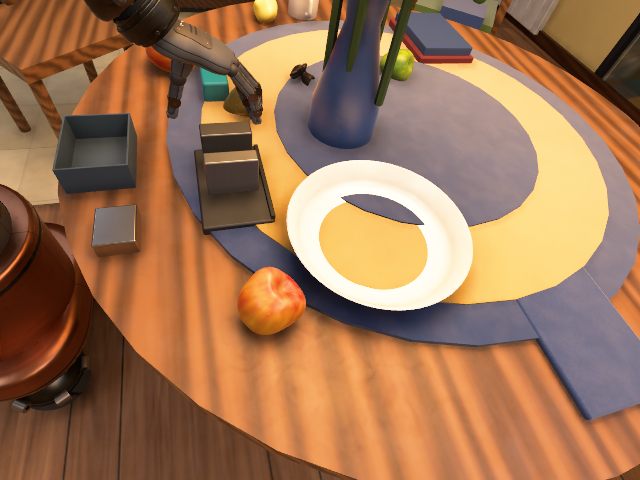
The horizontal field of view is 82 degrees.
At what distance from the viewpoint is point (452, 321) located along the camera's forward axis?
0.517 m

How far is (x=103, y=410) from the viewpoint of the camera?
105.8 cm

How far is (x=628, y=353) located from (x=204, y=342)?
58.6cm

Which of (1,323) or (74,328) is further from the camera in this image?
(74,328)

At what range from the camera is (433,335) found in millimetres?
500

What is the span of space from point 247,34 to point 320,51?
0.621 feet

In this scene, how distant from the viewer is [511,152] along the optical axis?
30.20 inches

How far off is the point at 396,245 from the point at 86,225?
467 mm

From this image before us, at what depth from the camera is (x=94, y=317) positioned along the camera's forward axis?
47.72 inches

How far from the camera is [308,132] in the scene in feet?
2.348

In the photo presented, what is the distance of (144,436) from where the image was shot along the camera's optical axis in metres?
1.033

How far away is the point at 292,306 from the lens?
0.450 m

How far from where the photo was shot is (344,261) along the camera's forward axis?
21.63 inches

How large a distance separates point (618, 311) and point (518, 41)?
321.0 cm

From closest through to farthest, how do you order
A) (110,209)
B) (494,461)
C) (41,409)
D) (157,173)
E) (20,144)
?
(494,461) → (110,209) → (157,173) → (41,409) → (20,144)

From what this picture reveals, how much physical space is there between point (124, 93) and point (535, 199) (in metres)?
0.826

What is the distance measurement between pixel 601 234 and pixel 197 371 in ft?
2.319

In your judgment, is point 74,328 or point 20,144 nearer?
point 74,328

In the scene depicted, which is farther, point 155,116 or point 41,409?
point 41,409

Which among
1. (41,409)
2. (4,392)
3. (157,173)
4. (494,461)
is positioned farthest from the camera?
(41,409)

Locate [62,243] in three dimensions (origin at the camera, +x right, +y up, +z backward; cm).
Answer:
(-74.6, -1.0, -106.7)

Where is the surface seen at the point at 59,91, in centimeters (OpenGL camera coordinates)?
(-130.4, 74.4, -184.5)

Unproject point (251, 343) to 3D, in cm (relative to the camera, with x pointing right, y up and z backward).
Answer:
(-8.7, -13.2, -47.0)
